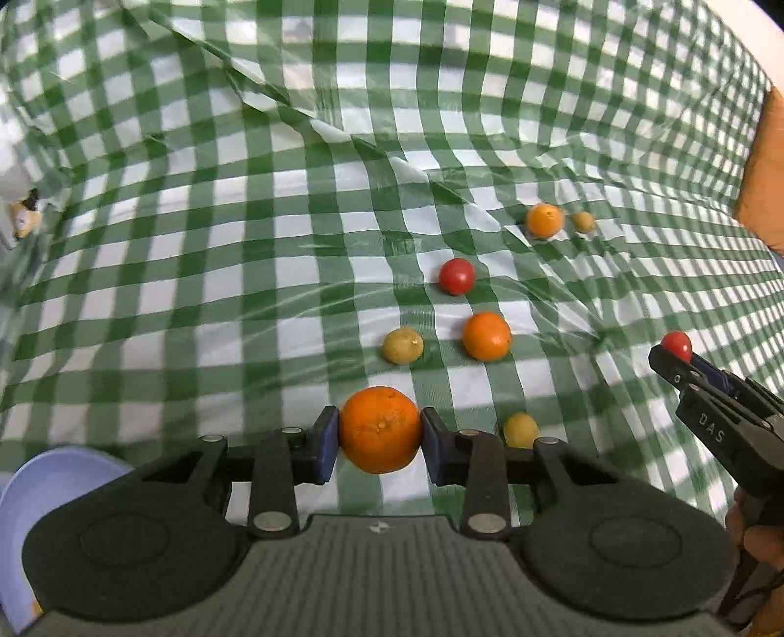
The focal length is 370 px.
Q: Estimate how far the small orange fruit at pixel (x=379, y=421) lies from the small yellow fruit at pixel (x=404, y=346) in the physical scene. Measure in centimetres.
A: about 13.3 cm
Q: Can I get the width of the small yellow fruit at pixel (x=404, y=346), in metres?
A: about 0.030 m
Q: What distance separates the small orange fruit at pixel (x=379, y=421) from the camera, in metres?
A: about 0.127 m
